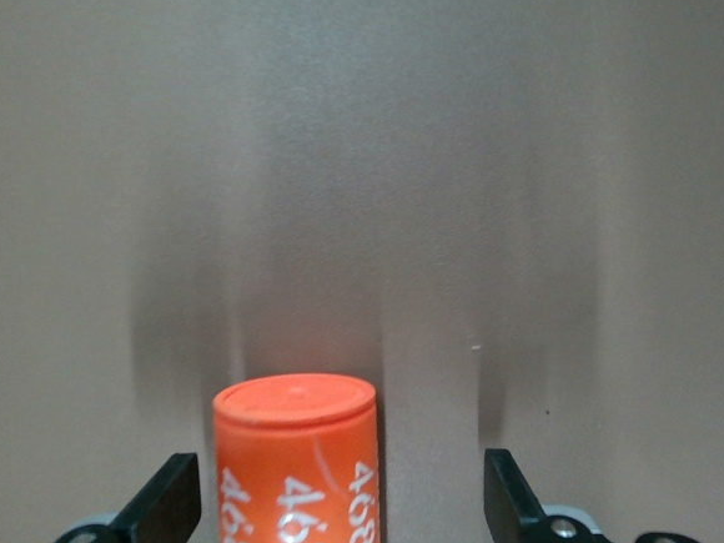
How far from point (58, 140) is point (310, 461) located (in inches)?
5.18

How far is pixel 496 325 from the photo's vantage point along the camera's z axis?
0.158 meters

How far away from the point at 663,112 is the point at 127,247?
0.593 feet

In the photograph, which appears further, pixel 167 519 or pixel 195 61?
pixel 195 61

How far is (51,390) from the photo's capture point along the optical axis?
0.161m

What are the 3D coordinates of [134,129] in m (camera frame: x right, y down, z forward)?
(-0.074, -0.046, 0.159)

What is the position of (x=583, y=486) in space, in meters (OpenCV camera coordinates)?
(0.075, 0.073, 0.159)

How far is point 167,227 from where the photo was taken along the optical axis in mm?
160

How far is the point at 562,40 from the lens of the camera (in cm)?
15.6

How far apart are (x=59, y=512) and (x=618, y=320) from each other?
0.649 ft

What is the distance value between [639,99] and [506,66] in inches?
1.78

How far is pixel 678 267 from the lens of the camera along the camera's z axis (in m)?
0.156

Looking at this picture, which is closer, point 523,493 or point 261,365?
point 523,493

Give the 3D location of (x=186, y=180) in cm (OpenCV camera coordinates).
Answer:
(-5.7, -3.0, 15.9)

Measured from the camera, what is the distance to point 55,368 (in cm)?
16.1

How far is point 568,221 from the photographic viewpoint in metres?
0.157

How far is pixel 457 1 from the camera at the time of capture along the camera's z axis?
0.512ft

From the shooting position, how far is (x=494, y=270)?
0.158 m

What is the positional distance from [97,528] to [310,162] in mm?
114

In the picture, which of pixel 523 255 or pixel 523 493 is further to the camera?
pixel 523 255

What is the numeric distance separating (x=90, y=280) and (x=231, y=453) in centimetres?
8.4
